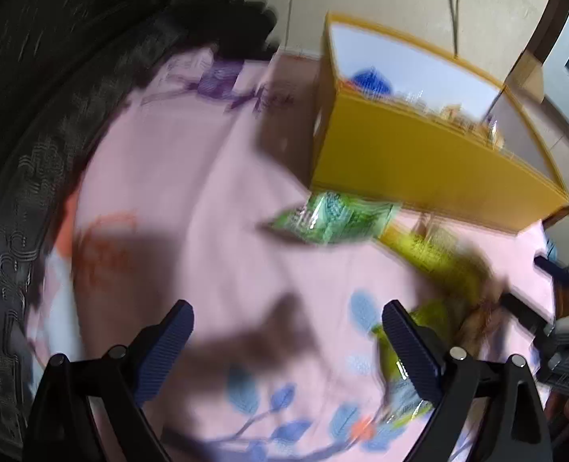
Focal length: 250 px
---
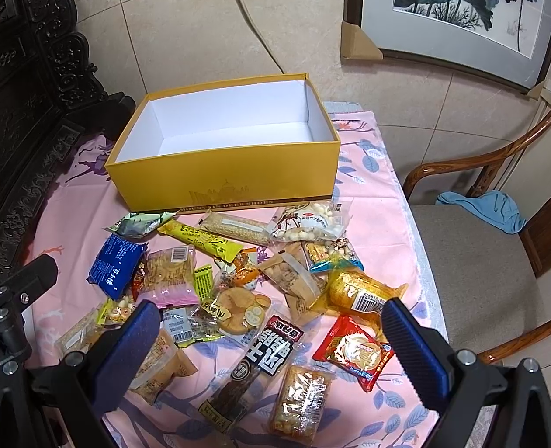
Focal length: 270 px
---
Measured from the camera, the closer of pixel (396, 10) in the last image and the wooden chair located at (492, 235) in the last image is pixel (396, 10) in the last image.
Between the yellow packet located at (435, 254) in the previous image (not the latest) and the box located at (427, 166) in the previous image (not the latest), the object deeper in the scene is the yellow packet.
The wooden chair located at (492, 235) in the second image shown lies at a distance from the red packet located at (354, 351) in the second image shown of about 71.2cm.
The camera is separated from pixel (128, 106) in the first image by 27.4cm.
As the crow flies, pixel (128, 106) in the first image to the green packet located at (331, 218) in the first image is 32.9cm.
